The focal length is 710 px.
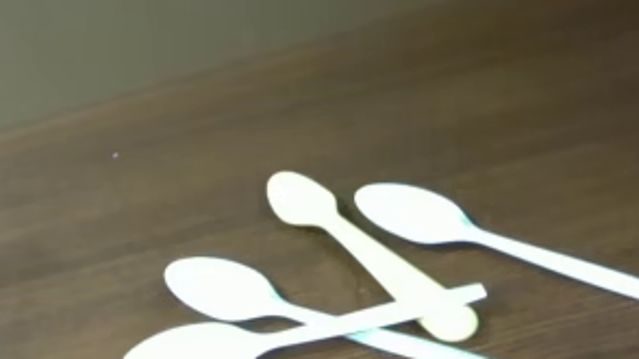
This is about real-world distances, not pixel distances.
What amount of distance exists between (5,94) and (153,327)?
0.324 m

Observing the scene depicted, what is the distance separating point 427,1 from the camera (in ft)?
2.089

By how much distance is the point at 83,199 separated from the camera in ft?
1.577

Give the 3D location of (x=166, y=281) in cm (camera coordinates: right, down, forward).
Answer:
(-8.6, 5.7, 39.0)

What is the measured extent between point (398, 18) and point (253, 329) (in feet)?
1.212

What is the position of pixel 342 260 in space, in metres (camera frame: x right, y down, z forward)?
(0.011, 0.042, 0.386)

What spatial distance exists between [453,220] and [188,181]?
181 millimetres

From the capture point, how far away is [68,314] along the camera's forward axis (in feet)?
1.262

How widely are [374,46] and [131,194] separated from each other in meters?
0.246

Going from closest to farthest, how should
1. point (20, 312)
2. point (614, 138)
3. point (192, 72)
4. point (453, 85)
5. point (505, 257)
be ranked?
1. point (505, 257)
2. point (20, 312)
3. point (614, 138)
4. point (453, 85)
5. point (192, 72)

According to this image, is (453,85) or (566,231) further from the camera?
(453,85)

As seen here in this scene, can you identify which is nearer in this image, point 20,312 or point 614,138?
point 20,312

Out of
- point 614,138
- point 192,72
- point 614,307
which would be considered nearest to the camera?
point 614,307

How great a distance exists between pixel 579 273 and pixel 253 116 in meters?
0.267

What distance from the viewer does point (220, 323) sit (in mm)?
357

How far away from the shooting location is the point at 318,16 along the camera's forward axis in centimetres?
61.8

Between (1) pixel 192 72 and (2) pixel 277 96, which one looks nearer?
(2) pixel 277 96

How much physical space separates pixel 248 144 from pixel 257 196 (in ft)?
0.222

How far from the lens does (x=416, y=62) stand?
56.1cm

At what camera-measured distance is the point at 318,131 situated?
19.69 inches

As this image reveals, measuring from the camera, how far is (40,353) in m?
0.362

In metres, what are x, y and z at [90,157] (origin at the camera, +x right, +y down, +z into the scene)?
(-0.179, -0.017, 0.530)

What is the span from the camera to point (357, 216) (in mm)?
417
